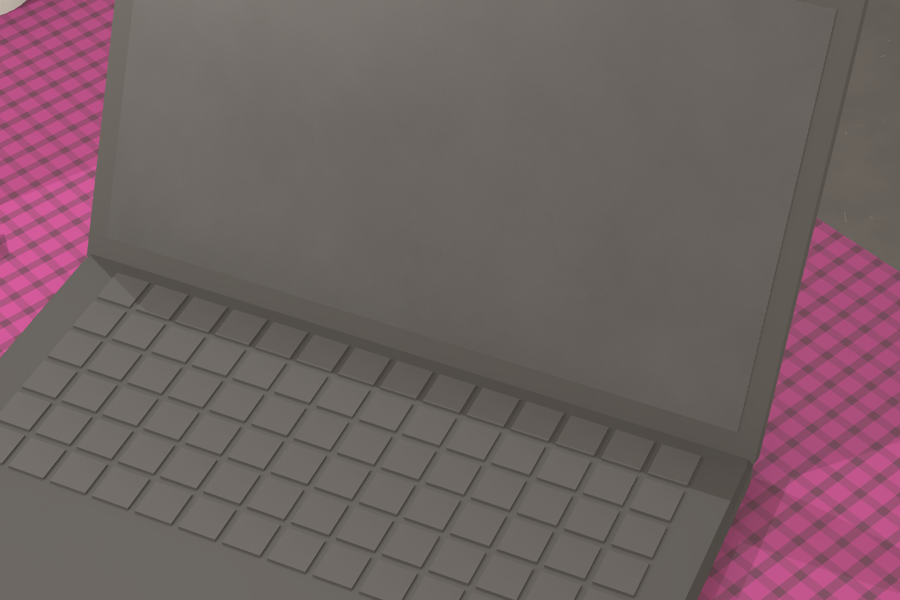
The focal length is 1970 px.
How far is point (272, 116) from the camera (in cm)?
79.9
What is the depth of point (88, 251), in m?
0.851
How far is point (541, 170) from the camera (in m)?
0.760
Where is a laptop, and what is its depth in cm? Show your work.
Location: (422, 299)
Opposite edges: (50, 300), (796, 300)
Size in pixels = 796 - 50 = 746 px
Physical size: about 31.3 cm
Depth = focal length * physical size / size in pixels = 1970 * 31.3 / 746 = 82.7 cm
